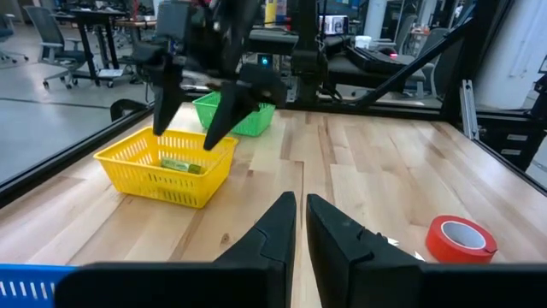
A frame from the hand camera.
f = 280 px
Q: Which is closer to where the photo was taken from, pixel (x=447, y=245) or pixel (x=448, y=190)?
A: Pixel (x=447, y=245).
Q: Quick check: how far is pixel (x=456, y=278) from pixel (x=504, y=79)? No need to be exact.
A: 3.62 m.
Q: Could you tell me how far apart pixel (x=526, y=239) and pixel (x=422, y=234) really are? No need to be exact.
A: 0.13 m.
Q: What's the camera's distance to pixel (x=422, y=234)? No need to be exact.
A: 0.34 m.
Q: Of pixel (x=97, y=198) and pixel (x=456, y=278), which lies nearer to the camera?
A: Pixel (x=456, y=278).
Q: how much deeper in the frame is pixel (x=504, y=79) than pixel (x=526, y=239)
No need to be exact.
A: 2.40 m.
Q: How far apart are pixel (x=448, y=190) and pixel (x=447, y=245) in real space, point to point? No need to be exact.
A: 0.17 m.
